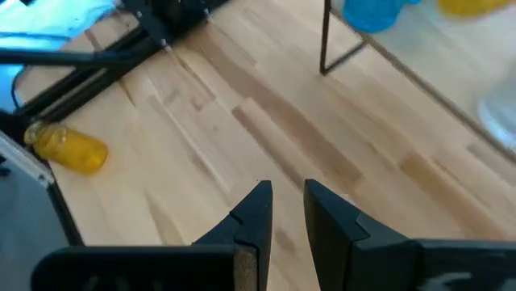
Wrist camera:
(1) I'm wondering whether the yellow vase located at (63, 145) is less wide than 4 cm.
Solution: nope
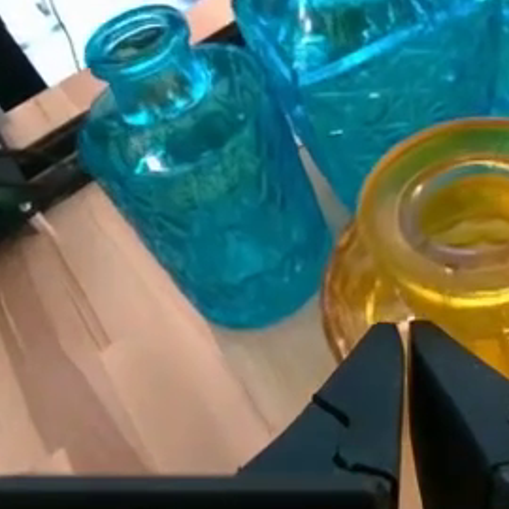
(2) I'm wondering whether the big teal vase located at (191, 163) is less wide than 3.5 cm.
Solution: nope
